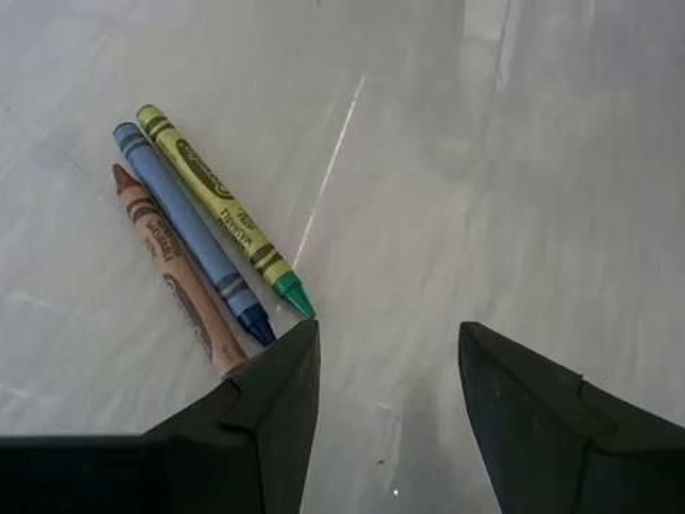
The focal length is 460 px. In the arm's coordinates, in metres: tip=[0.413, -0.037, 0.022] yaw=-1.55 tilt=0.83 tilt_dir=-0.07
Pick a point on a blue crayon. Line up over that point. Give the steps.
Blue crayon: pixel (160, 180)
Where the gripper would land: (377, 368)
Error right in the picture ~ -0.068 m
Error up in the picture ~ 0.055 m
Picture right, in the arm's axes = (cos(yaw), sin(yaw)) = (cos(-1.55), sin(-1.55)) = (0.021, -1.000)
Picture up, in the arm's axes = (-sin(yaw), cos(yaw)) = (1.000, 0.021)
Move = error right * picture right + error up * picture up = -0.068 * (0.021, -1.000) + 0.055 * (1.000, 0.021) = (0.054, 0.069) m
Target = tip + move = (0.413, -0.037) + (0.054, 0.069) = (0.467, 0.032) m
Length of the move = sqrt(0.054**2 + 0.069**2) = 0.088 m
Lined up before moving (within 0.02 m)? 0.088 >= 0.02, so no
